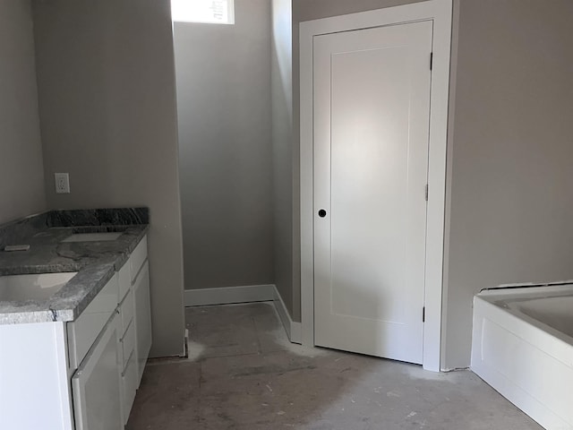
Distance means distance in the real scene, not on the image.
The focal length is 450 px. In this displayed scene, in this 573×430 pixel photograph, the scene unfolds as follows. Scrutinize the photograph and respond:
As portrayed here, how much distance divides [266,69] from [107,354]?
2712 millimetres

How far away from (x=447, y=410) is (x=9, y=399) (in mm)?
1930

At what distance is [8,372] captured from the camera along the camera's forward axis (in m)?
1.20

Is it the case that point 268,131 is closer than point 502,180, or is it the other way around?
point 502,180

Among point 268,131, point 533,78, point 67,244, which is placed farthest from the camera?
point 268,131

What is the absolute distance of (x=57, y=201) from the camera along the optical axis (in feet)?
8.41

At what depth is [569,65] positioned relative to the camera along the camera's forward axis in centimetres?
247

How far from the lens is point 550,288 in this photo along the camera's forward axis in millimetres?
2627

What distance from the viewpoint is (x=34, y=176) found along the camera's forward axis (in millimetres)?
2406

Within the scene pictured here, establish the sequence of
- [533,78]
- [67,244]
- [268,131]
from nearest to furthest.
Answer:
[67,244] < [533,78] < [268,131]

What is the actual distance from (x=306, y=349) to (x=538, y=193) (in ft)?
5.55

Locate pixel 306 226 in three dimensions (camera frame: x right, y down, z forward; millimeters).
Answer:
(129, 71, 2850)

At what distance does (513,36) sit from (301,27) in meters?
1.19

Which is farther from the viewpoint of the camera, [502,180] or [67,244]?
[502,180]

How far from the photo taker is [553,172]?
8.35 feet

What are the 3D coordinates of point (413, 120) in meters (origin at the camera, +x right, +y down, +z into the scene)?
(0.72, -0.53, 2.52)

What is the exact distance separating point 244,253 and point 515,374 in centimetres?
224

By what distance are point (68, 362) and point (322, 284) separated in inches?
72.9

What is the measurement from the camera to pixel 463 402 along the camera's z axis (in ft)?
7.58

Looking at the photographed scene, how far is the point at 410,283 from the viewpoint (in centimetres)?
265

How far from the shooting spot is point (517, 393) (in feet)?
7.45

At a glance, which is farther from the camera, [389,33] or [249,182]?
[249,182]

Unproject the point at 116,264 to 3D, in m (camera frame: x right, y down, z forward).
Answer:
(-0.65, 0.19, 1.71)
